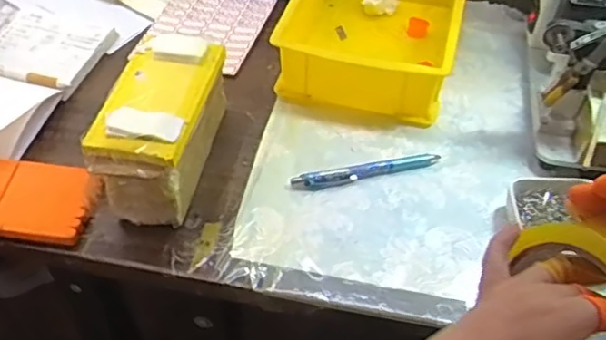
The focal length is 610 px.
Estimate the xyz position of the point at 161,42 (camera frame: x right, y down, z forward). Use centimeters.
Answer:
(-13.2, -11.9, 56.9)

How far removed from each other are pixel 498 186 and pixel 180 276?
0.29m

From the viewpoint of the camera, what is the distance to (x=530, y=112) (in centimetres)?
60.7

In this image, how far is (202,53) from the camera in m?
0.56

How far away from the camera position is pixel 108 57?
71.4 cm

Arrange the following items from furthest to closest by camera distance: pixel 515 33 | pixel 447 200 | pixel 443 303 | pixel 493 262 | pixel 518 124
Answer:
pixel 515 33 → pixel 518 124 → pixel 447 200 → pixel 443 303 → pixel 493 262

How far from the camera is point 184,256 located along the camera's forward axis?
514 mm

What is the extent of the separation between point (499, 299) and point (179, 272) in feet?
0.88

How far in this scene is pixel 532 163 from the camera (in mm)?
573

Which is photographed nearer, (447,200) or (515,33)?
(447,200)

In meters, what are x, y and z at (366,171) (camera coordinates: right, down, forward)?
(0.059, 0.002, 0.569)

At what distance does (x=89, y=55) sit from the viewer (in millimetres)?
685

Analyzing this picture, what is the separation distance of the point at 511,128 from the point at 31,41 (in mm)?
539

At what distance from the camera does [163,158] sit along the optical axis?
0.48m

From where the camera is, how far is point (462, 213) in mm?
543

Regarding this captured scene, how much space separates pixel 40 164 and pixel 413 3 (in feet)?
1.48

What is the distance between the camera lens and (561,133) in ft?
1.88

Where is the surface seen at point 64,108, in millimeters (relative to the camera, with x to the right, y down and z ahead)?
(-258, -67, 657)

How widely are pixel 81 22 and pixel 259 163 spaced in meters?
0.32

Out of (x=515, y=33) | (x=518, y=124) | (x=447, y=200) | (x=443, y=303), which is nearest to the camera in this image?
(x=443, y=303)

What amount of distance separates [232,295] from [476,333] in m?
0.23

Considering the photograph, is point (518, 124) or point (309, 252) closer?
point (309, 252)

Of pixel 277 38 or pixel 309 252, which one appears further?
pixel 277 38
